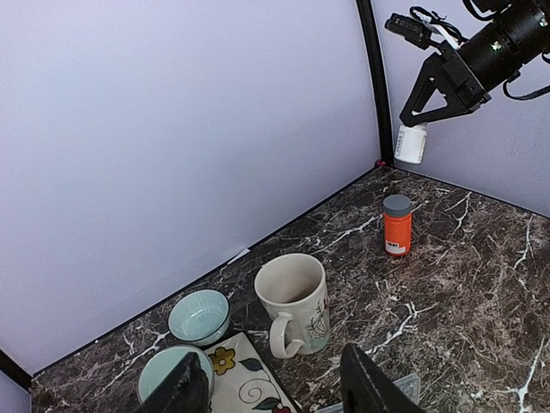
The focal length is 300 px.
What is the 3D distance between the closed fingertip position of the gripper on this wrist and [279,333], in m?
0.242

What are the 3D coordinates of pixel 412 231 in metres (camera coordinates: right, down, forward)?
(0.306, 0.051, 0.571)

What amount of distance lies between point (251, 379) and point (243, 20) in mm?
655

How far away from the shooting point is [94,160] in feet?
1.509

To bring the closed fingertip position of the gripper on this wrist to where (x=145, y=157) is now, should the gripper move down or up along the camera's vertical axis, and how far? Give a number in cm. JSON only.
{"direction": "up", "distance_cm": 14.7}

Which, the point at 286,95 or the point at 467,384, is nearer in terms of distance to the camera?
the point at 467,384

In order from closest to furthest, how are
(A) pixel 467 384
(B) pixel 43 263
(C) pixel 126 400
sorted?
1. (A) pixel 467 384
2. (C) pixel 126 400
3. (B) pixel 43 263

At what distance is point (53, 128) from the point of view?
402mm

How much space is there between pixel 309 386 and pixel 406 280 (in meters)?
0.247

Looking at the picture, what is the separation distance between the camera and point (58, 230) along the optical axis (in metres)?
0.453

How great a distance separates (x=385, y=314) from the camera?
1.404ft

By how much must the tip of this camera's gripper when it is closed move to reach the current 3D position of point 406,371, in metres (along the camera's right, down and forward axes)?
(0.188, 0.171, 0.241)

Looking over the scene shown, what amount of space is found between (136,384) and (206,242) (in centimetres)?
33.4

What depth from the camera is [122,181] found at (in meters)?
0.500

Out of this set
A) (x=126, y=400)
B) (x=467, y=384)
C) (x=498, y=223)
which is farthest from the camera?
(x=498, y=223)

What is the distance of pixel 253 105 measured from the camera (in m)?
0.600

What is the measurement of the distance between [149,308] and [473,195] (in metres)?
0.806

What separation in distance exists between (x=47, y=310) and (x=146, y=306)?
22.6 cm

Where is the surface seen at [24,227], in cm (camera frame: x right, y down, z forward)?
(-44.7, 3.6, 41.3)

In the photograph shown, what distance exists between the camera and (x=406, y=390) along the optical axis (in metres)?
0.311

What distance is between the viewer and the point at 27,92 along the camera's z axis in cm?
35.5

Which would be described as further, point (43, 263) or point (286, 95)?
point (286, 95)

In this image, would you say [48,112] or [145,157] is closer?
[48,112]

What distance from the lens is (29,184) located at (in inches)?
15.80

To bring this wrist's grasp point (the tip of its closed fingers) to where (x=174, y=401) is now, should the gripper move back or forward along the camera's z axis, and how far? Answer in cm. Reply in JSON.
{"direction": "back", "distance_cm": 3.0}

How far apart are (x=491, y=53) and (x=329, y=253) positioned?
1.535 feet

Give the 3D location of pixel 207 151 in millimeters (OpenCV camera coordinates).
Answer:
(-121, -114, 576)
